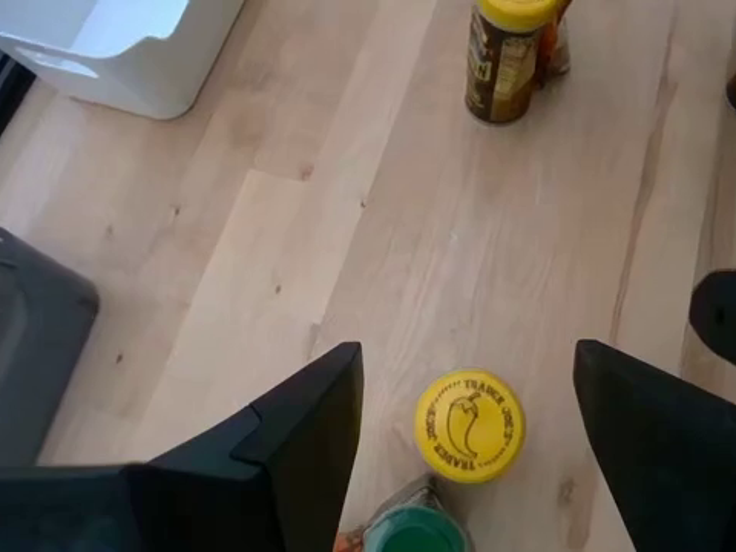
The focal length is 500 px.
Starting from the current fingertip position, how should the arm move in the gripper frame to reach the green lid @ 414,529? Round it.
0.01 meters left; 0.11 meters down; 0.06 meters forward.
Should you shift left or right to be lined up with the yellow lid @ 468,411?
Right.
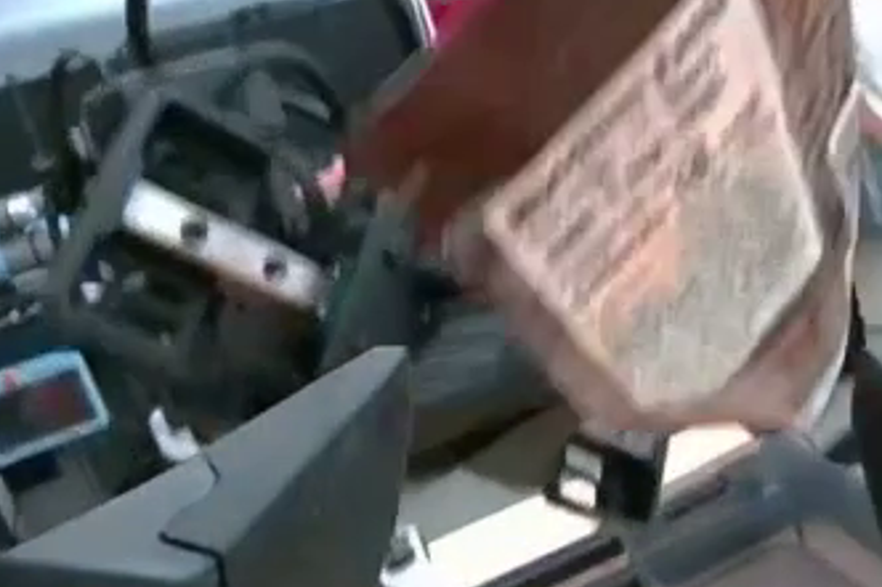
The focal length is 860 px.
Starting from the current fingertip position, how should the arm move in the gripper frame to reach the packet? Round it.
0.00 meters left; 0.03 meters up; 0.00 meters back.
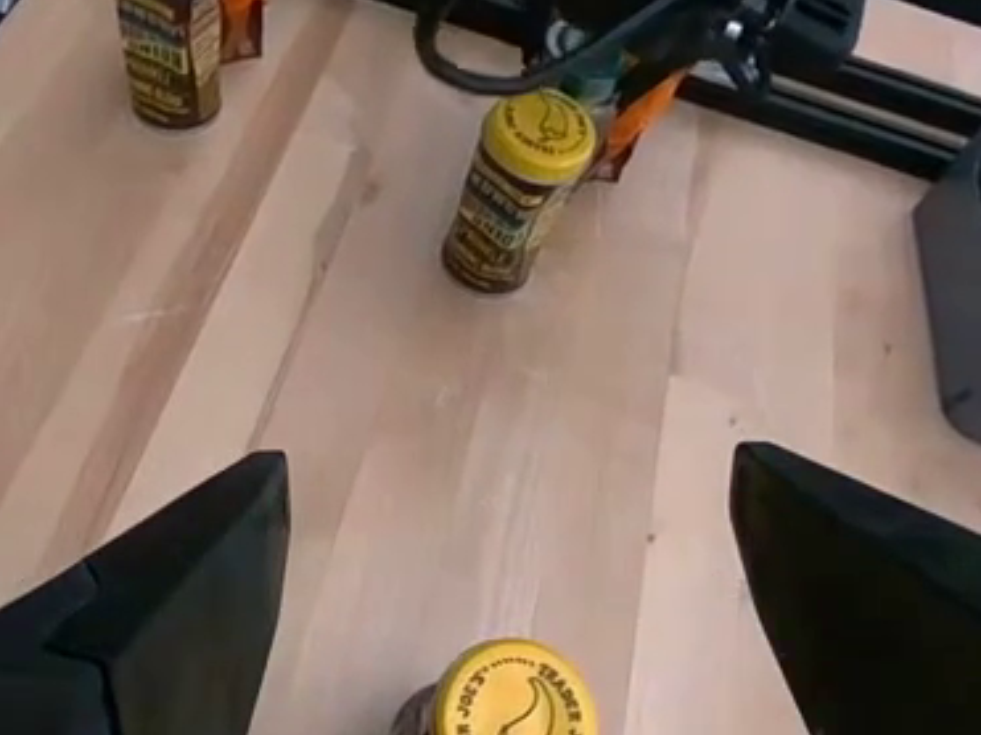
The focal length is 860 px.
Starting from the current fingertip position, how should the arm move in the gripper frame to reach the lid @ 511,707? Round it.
0.02 meters right; 0.14 meters down; 0.10 meters forward.
